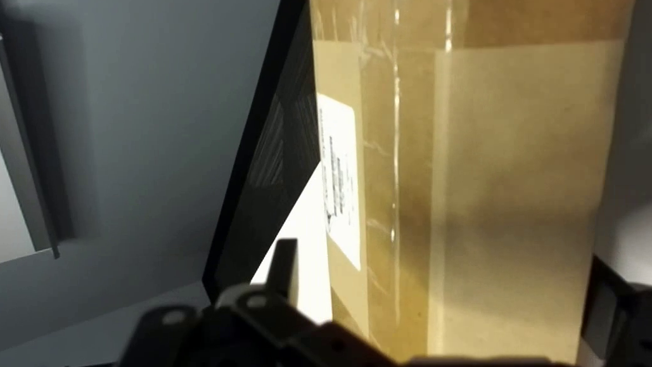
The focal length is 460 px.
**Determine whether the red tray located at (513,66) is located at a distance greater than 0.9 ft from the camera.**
Not in frame.

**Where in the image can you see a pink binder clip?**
No pink binder clip visible.

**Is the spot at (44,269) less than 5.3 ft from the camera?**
No.

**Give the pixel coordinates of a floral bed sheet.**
Floral bed sheet not visible.

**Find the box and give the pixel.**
(495,163)

